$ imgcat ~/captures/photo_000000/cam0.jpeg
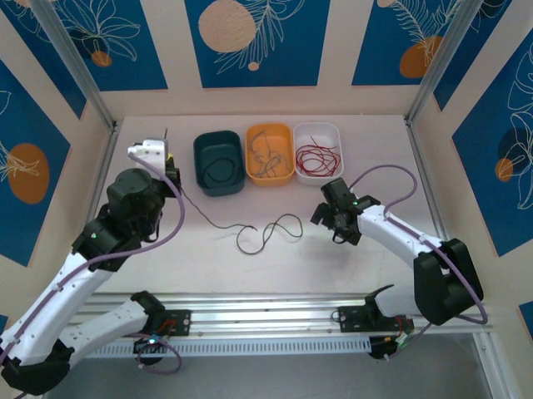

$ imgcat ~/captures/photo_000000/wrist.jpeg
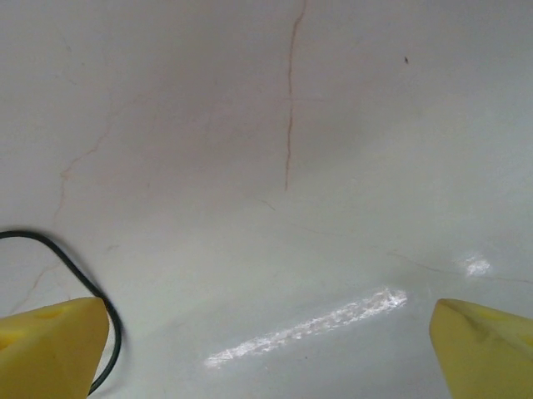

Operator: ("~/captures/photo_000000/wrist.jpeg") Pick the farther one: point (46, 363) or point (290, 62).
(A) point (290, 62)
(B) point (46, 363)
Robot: A
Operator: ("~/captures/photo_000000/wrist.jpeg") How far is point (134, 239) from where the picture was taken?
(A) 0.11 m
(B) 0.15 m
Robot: B
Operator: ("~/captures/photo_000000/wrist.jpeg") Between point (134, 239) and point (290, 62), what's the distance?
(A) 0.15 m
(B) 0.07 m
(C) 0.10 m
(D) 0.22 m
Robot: C
